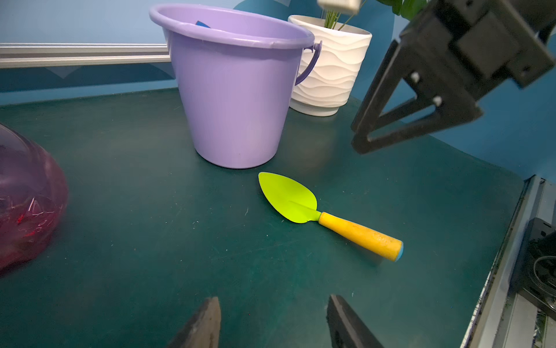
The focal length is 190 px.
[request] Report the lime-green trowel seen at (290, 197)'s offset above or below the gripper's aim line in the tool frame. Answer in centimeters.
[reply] Down 5.2cm
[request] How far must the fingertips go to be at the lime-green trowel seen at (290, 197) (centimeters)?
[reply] Approx. 18.5cm
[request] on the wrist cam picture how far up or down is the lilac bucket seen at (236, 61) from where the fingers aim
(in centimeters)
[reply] Up 10.5cm
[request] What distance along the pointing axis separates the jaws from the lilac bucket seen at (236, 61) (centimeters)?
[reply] Approx. 17.8cm
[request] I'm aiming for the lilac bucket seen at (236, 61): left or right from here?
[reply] Left
